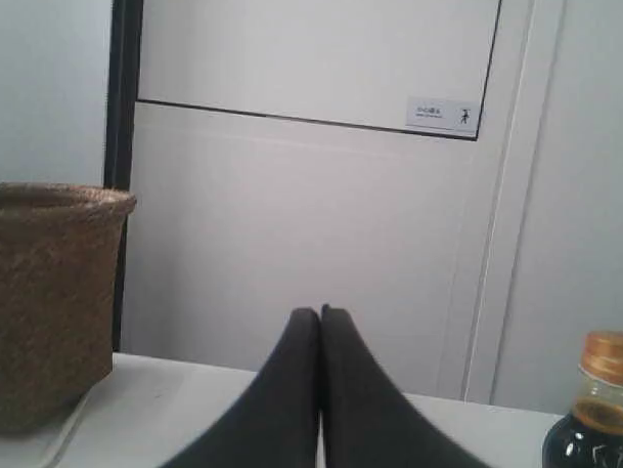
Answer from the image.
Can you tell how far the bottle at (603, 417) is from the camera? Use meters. ~0.373 m
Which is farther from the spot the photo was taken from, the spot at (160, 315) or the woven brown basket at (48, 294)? the spot at (160, 315)
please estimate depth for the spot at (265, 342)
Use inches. ~47.3 in
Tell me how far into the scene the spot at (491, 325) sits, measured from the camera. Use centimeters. ~110.5 cm
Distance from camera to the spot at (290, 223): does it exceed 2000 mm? no
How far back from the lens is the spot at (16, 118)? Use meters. ~1.133 m
